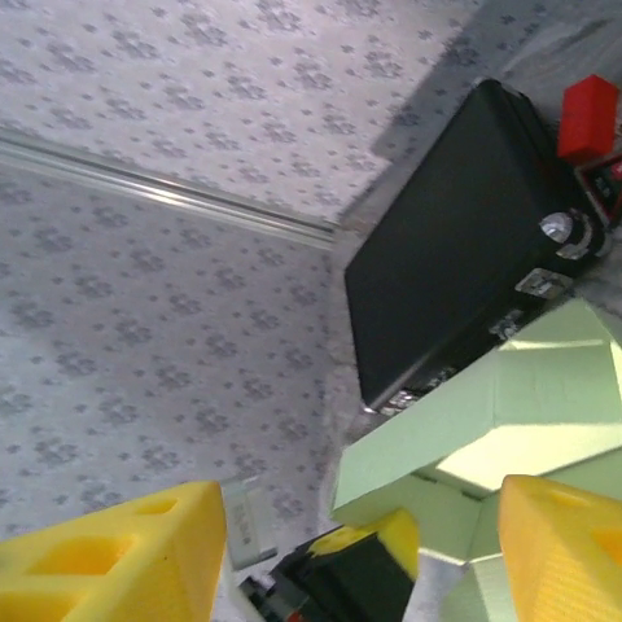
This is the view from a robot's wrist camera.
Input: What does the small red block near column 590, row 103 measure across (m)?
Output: 0.040
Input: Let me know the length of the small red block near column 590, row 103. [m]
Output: 0.065
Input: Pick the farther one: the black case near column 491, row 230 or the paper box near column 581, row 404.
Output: black case
